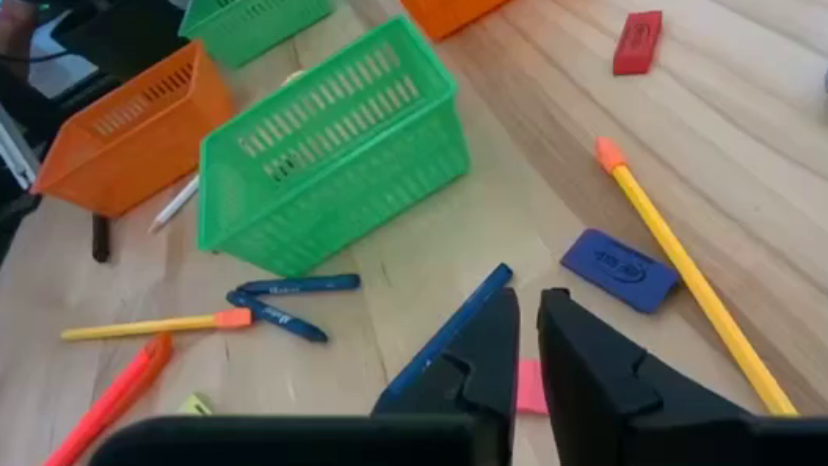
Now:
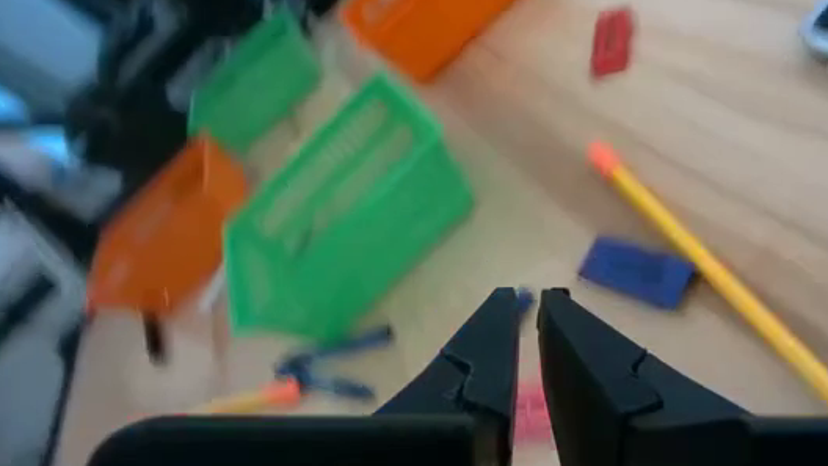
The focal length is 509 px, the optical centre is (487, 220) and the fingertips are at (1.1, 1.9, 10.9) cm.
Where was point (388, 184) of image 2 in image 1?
[386, 132]
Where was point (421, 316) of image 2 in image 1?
[392, 270]
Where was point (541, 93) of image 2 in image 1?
[556, 78]
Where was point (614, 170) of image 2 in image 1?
[617, 170]
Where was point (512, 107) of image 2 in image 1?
[524, 85]
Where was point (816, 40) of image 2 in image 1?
out of view
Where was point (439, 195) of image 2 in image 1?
[438, 154]
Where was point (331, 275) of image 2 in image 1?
[311, 209]
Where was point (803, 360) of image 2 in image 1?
[766, 385]
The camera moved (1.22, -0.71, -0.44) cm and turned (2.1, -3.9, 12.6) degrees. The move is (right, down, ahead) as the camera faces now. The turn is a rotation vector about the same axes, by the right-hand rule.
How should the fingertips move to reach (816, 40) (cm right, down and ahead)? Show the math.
In image 1: out of view, so can't triangulate
Depth by eye ≈ 21.5 cm
Right of the camera ≈ 14.1 cm
Down from the camera ≈ -7.7 cm
From the fingertips = (right, down, depth) - fingertips = (14.1, -7.7, 21.5) - (1.1, 1.9, 10.9) = (13.0, -9.6, 10.6) cm
Between the fingers? no
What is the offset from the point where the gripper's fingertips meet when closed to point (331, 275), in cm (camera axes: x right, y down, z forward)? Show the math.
In image 1: (311, 209)
Lens distortion: small
Corrected for the turn = (311, 209) rotated by (-2.1, 3.9, -12.6) degrees = (352, 262)
Parallax in x = 352 - 331 = 21 px
Pixels from centre = 352 - 487 = -135 px
Depth = (focal length × move right - pixels from centre × move ahead) / parallax = (509 × 1.22 - (-135) × (-0.44)) / 21 = (620.98 - 59.4) / 21 = 561.58 / 21 = 26.7 cm
Right of the camera = (x - centre x) × depth / focal length = (331 - 487) × 26.7 / 509 = -8.2 cm
Down from the camera = (y - centre y) × depth / focal length = (275 - 220) × 26.7 / 509 = 2.9 cm
From the fingertips = (right, down, depth) - fingertips = (-8.2, 2.9, 26.7) - (1.1, 1.9, 10.9) = (-9.3, 1.0, 15.8) cm
Between the fingers? no
